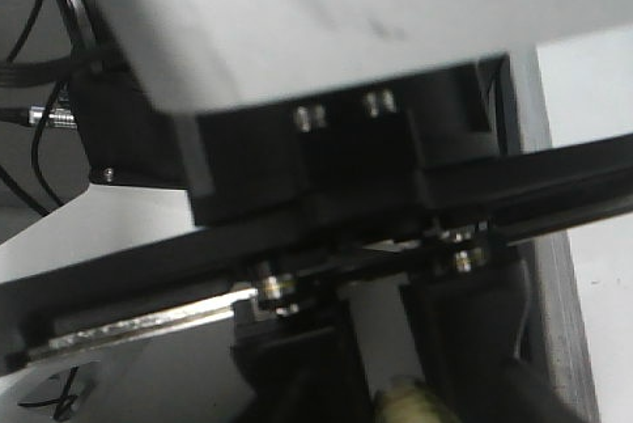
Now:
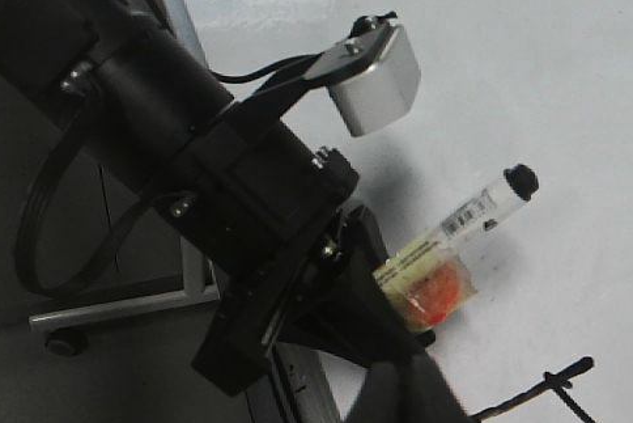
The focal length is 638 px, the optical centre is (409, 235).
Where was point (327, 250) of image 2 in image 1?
moved
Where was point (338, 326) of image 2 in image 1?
moved
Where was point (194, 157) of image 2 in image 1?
moved
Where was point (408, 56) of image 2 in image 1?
moved
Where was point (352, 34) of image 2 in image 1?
moved
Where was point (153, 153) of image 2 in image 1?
moved
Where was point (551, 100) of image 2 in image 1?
out of view
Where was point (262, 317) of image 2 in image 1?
moved
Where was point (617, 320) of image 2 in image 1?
out of view
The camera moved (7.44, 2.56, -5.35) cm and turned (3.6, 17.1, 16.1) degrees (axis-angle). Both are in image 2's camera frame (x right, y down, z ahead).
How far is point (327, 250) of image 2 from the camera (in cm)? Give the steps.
Match in image 1: it moved, so can't triangulate
Depth ≈ 26.9 cm
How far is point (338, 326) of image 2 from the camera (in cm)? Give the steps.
Match in image 1: it moved, so can't triangulate
Depth ≈ 28.4 cm
